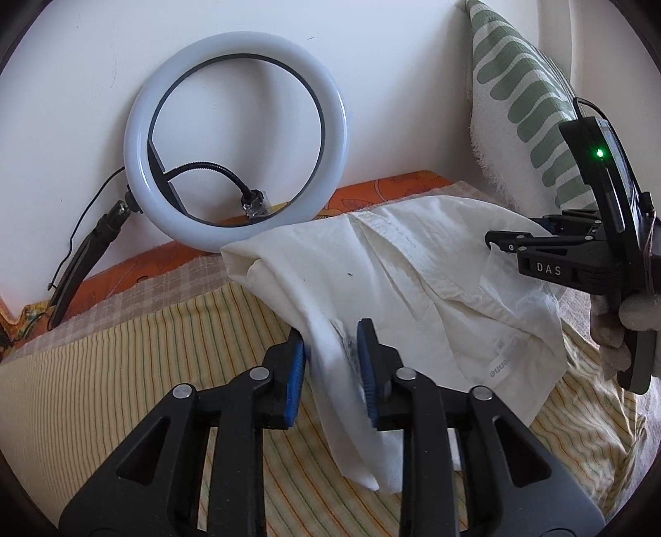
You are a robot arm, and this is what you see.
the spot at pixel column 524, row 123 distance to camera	28.6 cm
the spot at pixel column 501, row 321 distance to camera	15.0 cm
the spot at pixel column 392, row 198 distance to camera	36.3 cm
